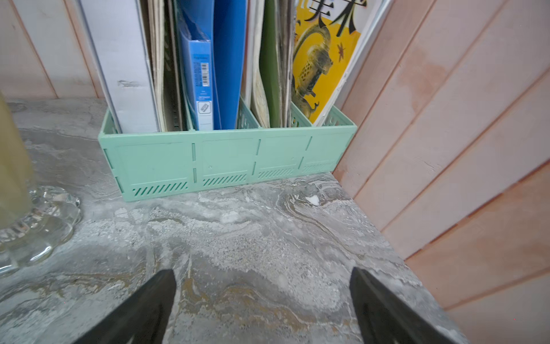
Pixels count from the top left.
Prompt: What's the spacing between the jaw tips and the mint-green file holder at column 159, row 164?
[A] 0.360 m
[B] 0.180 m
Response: B

